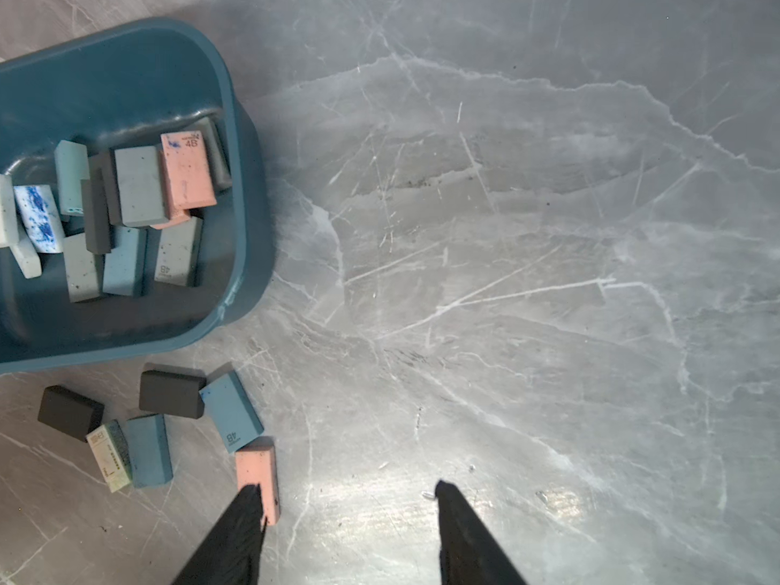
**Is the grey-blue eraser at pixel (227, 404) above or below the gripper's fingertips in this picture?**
above

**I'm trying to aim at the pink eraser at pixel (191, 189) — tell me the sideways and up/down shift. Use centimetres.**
10.1 to the left and 4.4 up

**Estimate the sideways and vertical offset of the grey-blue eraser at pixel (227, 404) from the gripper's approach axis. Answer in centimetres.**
8.2 to the left and 7.6 down

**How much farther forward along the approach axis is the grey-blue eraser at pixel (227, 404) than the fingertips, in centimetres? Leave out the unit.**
12.1

